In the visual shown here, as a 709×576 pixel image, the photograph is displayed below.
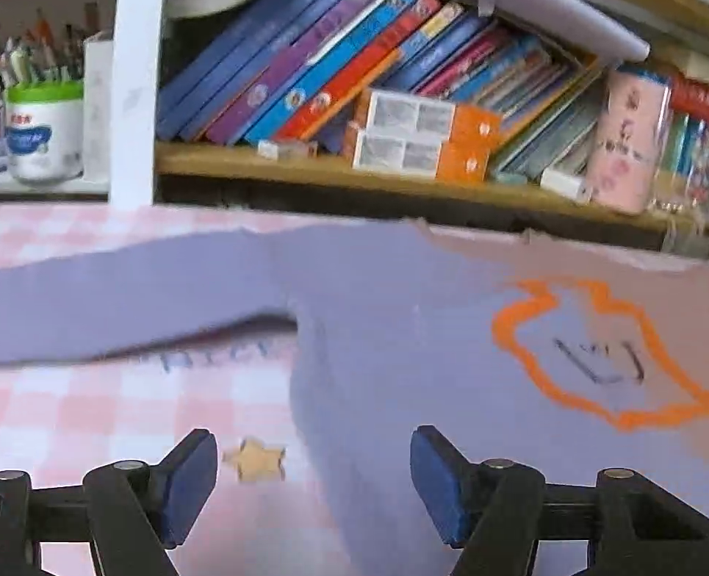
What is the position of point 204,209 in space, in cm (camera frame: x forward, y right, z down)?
(47.6, -13.3, -7.1)

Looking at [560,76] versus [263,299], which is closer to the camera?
[263,299]

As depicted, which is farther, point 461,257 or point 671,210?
point 671,210

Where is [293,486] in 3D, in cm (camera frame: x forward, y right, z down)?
(19.8, -2.3, 7.5)

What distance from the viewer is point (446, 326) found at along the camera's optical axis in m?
0.32

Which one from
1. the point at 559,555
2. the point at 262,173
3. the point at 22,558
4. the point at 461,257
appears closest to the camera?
the point at 22,558

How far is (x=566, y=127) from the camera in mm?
622

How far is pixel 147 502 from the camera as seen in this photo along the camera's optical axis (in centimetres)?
8.7

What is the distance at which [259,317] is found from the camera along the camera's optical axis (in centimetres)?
31.7

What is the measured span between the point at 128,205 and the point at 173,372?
0.26 meters

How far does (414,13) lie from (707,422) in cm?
47.7

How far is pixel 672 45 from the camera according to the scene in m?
0.64

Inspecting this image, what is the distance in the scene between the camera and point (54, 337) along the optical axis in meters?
0.25

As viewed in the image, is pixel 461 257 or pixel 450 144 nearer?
pixel 461 257

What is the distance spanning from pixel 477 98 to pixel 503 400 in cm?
42.1

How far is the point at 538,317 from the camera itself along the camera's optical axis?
1.156ft

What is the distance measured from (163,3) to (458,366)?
378 mm

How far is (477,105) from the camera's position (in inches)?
23.06

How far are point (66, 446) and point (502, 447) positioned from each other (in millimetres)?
186

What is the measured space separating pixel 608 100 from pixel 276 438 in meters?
0.57

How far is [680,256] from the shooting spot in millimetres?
669

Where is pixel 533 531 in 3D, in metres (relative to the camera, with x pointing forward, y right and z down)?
(0.075, 0.028, 0.037)

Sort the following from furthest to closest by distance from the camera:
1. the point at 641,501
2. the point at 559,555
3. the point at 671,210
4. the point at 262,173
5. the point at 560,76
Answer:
the point at 671,210 → the point at 560,76 → the point at 262,173 → the point at 559,555 → the point at 641,501
